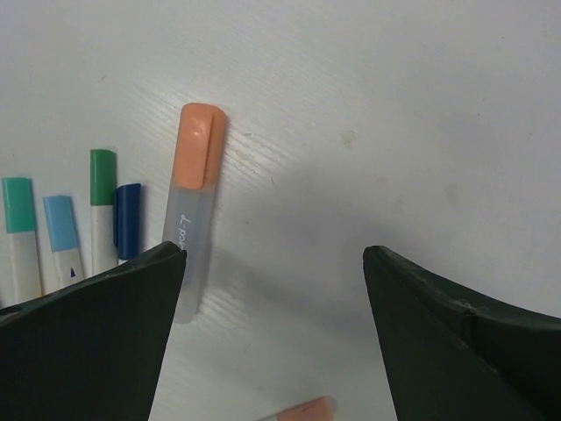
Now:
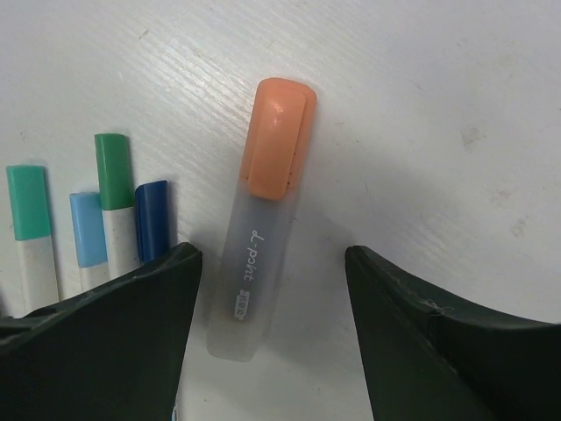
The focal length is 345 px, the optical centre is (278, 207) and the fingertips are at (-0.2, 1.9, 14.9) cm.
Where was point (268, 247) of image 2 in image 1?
[195, 228]
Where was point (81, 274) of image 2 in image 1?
[54, 258]
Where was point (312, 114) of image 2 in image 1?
[224, 128]
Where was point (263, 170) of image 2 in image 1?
[185, 169]
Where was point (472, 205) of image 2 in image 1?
[357, 189]
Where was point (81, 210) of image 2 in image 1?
[53, 209]
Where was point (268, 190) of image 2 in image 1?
[190, 184]
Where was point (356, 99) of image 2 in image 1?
[257, 115]
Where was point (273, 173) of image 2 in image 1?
[193, 170]
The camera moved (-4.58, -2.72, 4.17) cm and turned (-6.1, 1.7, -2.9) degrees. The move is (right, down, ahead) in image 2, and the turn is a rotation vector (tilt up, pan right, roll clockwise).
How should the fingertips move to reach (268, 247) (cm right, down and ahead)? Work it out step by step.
Same point in image 1: (195, 228)
Lens distortion: small
With the camera's turn undone = (195, 228) rotated by (6.1, -1.7, 2.9) degrees = (184, 187)
Disparity in x = 184 - 268 = -84 px
Pixels from centre = 184 - 278 = -94 px
Depth = (focal length × move right - pixels from centre × move ahead) / disparity = (345 × (-4.58) - (-94) × 4.17) / (-84) = (-1580.1 - (-391.98)) / (-84) = -1188.12 / (-84) = 14.1 cm
Right of the camera = (x - centre x) × depth / focal length = (268 - 278) × 14.1 / 345 = -0.4 cm
Down from the camera = (y - centre y) × depth / focal length = (247 - 207) × 14.1 / 345 = 1.6 cm
Offset = (right, down, depth) - fingertips = (-0.4, 1.6, 14.1) - (-0.2, 1.9, 14.9) = (-0.2, -0.3, -0.8) cm
Is that point where the fingertips would close? yes
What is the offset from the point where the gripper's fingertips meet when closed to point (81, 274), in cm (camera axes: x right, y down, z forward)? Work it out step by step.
Same point in image 1: (54, 258)
Lens distortion: small
With the camera's turn undone = (54, 258) rotated by (6.1, -1.7, 2.9) degrees = (40, 210)
Disparity in y = 210 - 274 = -64 px
Pixels from centre = 210 - 207 = 3 px
Depth = (focal length × move down - pixels from centre × move ahead) / disparity = (345 × (-2.72) - 3 × 4.17) / (-64) = (-938.4 - 12.51) / (-64) = -950.91 / (-64) = 14.9 cm
Right of the camera = (x - centre x) × depth / focal length = (81 - 278) × 14.9 / 345 = -8.5 cm
Down from the camera = (y - centre y) × depth / focal length = (274 - 207) × 14.9 / 345 = 2.9 cm
Offset = (right, down, depth) - fingertips = (-8.5, 2.9, 14.9) - (-0.2, 1.9, 14.9) = (-8.3, 1.0, 0.0) cm
Is that point where the fingertips would close? no
